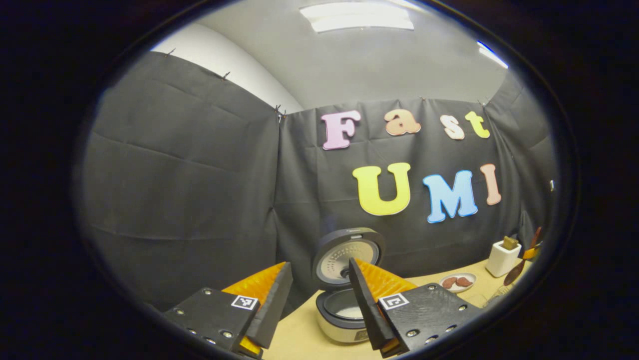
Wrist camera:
- Please report the distance between the lens and point (431,188). Give it in mm. Format: JSON
- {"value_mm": 773}
- Depth-wise, how much farther is point (401,87) than point (442,195) (mm)? Format: JSON
- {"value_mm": 1387}
- Work out how far point (390,116) is from the camera's viewpoint. Give it in mm. Format: JSON
- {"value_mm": 1006}
- Is point (262,255) nearer to the point the photo was taken from than point (327,108)? Format: JSON
- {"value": true}
- is point (394,155) further away than 2000 mm from cam
Format: JSON
- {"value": false}
- What is the distance between point (394,155) and point (442,195), measured point to point (mm)? Format: JSON
- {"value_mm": 419}
